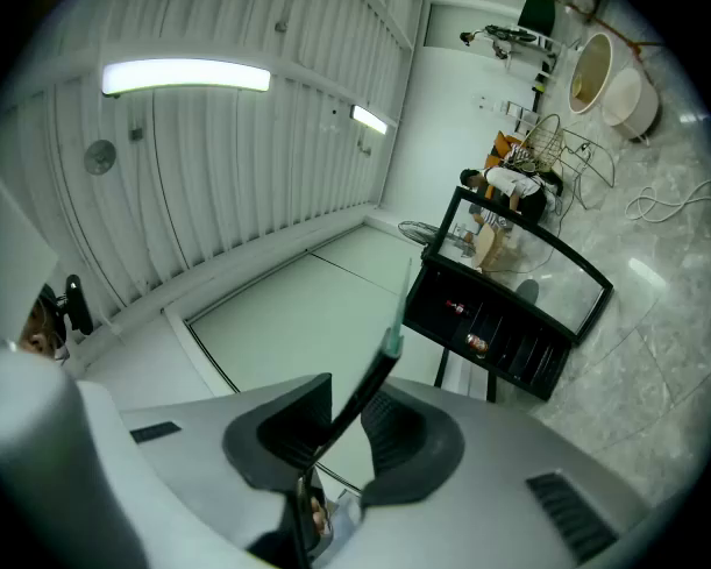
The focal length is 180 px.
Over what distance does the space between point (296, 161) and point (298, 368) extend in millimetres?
2185

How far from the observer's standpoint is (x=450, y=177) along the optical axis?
9.326 ft

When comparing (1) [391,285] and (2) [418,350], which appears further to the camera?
(1) [391,285]

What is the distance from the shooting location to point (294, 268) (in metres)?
2.010

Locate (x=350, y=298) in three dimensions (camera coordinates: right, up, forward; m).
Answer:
(-0.048, -0.145, 1.805)

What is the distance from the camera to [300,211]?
2.257 metres

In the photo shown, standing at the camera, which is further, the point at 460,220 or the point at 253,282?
the point at 253,282

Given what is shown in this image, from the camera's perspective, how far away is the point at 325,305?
167.4 centimetres

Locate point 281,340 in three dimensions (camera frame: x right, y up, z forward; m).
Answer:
(-0.600, -0.455, 1.319)

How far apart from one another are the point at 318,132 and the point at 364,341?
8.154 feet

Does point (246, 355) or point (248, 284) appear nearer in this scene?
point (246, 355)

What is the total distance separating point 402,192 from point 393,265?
1984 millimetres

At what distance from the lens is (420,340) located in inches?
61.44

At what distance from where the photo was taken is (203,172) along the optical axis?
3.271 ft

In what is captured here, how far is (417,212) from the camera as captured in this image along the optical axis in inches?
133.92

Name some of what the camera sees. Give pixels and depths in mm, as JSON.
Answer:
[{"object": "fridge", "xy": [502, 325], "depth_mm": 747}]

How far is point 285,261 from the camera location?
2.048 metres

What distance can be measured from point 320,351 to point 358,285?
2.913 feet
